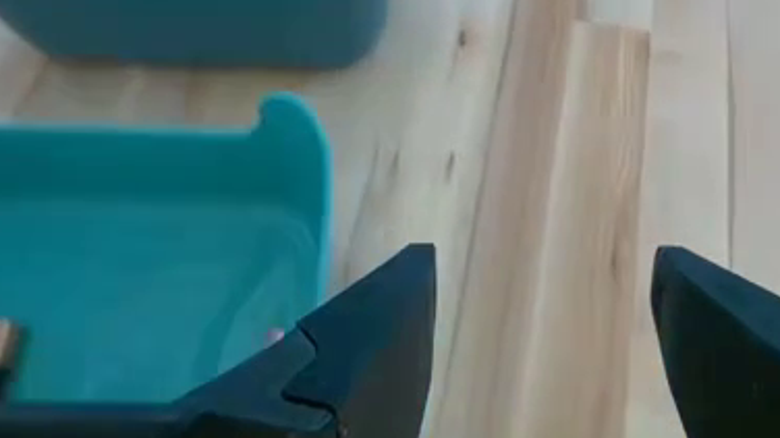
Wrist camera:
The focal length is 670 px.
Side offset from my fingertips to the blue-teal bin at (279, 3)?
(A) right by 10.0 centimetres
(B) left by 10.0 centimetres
B
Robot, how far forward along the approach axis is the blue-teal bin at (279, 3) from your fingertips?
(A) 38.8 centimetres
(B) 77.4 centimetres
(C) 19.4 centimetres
C
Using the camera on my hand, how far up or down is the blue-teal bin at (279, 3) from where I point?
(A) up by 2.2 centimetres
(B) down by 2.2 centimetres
A
